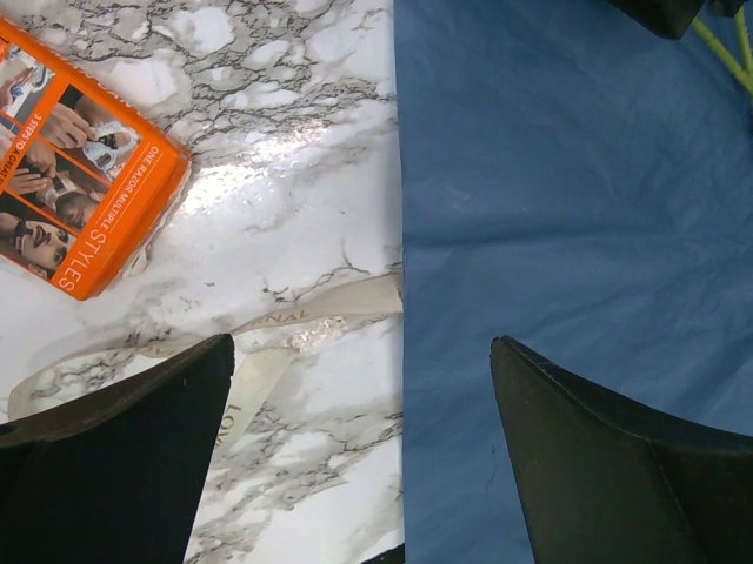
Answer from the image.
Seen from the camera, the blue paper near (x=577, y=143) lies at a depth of 0.277 m.
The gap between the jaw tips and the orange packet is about 0.178 m.
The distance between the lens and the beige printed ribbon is 0.288 m.
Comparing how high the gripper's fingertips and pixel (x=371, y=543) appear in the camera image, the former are higher.
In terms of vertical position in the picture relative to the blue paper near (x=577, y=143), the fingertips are further down.
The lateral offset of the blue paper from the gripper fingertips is 0.126 m right.
